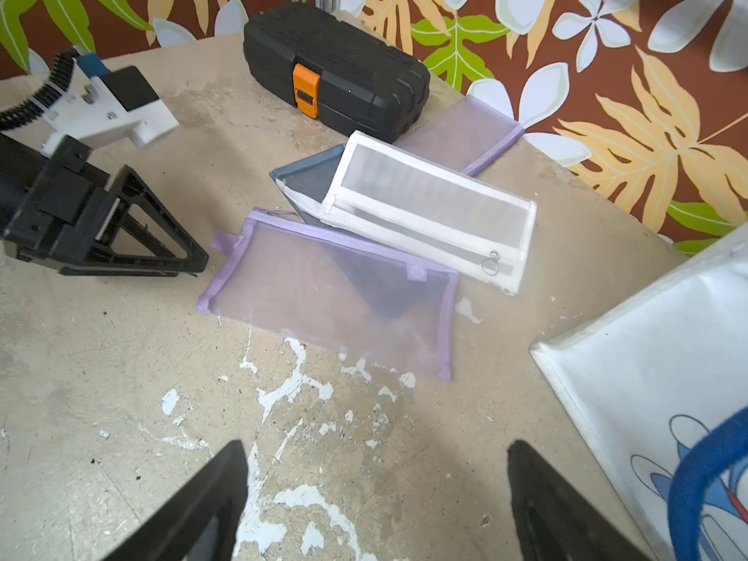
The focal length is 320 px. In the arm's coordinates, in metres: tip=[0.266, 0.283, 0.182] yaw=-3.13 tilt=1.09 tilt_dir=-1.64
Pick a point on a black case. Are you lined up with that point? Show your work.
Black case: at (374, 80)
Where the gripper would land if it went straight down: (339, 494)
Offset right in the image ≈ 0.004 m
Offset up in the image ≈ 0.403 m
Image right, in the arm's axes = (cos(yaw), sin(yaw)) = (cos(-3.13), sin(-3.13)) = (-1.000, -0.012)
Image up, in the arm's axes = (-sin(yaw), cos(yaw)) = (0.012, -1.000)
Move = offset right × image right + offset up × image up = 0.004 × (-1.000, -0.012) + 0.403 × (0.012, -1.000) = (0.001, -0.403) m
Goal = tip + move = (0.266, 0.283) + (0.001, -0.403) = (0.267, -0.120) m
Length of the move = √(0.001² + (-0.403)²) = 0.403 m
Lined up (within 0.02 m)? 0.403 ≥ 0.02, so no
